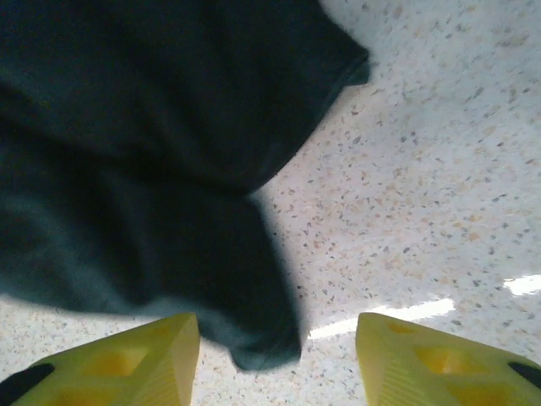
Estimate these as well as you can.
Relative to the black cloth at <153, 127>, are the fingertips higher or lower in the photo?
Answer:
lower
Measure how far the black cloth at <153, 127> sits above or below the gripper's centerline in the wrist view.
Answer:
up: 32 mm
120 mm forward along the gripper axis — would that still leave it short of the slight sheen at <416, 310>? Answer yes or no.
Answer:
no
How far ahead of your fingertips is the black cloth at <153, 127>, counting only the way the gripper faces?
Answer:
approximately 109 mm
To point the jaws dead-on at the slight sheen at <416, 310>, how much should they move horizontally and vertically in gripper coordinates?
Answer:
right: 71 mm, down: 48 mm
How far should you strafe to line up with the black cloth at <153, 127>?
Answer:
left: 65 mm
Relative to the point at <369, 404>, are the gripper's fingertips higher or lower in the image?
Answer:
higher
